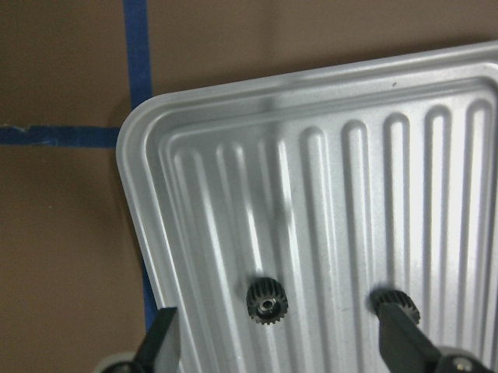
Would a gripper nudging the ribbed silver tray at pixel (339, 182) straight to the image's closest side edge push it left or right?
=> Right.
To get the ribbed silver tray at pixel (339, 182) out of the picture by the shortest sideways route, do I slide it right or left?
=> Right.
